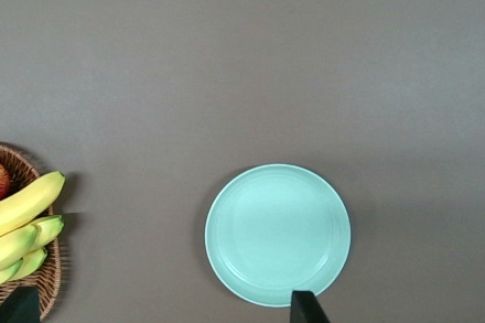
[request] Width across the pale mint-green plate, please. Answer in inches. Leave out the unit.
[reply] 7.9
